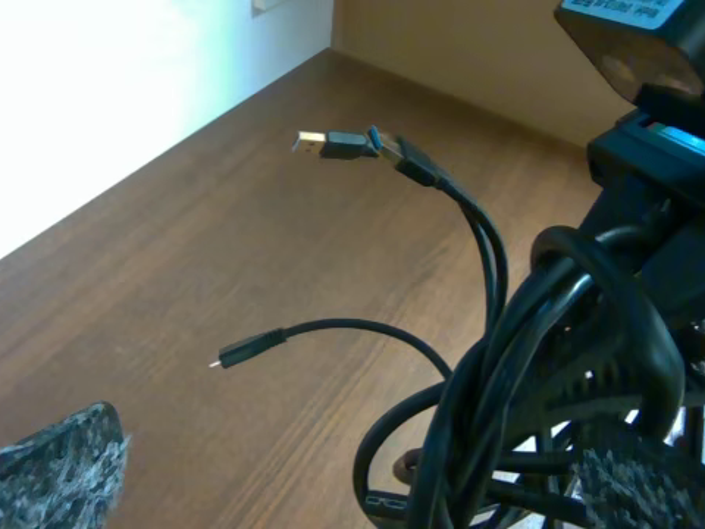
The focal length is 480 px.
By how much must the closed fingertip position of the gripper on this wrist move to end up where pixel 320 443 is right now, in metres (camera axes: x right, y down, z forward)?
(-0.030, 0.134, 0.353)

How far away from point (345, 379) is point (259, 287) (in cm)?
15.3

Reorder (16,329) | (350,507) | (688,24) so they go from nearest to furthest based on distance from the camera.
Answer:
(688,24) → (350,507) → (16,329)

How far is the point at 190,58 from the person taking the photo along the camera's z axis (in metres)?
0.659

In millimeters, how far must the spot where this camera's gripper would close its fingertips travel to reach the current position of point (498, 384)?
35

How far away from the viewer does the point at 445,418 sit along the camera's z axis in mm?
108

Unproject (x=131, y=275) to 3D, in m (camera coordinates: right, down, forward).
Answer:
(-0.254, 0.013, 0.551)

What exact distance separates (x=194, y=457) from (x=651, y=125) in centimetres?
42.5

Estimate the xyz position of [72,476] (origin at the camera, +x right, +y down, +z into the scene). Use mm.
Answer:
(-46, 35, 78)

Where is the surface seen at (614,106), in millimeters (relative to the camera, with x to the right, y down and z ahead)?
(428, -258, 767)

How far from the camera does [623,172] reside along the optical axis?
145mm

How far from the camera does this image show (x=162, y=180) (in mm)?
660

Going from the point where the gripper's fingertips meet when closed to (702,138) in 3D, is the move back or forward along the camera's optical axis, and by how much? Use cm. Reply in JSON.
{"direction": "forward", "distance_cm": 3.8}

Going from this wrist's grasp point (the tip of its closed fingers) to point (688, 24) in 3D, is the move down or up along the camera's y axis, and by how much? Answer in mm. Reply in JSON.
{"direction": "up", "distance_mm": 79}

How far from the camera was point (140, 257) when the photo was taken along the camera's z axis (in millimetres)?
568

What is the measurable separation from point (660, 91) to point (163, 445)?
45.0cm

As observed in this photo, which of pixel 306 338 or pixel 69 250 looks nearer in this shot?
pixel 306 338

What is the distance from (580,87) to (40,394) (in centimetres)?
85.3

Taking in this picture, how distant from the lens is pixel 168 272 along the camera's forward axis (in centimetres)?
55.8

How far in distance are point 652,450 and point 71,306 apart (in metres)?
0.563

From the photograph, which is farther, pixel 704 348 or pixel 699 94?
pixel 704 348

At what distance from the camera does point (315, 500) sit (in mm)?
415

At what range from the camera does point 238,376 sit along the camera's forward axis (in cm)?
48.3

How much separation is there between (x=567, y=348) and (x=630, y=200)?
0.048 meters

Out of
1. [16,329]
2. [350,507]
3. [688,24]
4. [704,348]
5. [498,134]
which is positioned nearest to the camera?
[688,24]

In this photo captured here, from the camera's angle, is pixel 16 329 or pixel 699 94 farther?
pixel 16 329

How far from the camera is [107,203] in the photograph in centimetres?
61.9
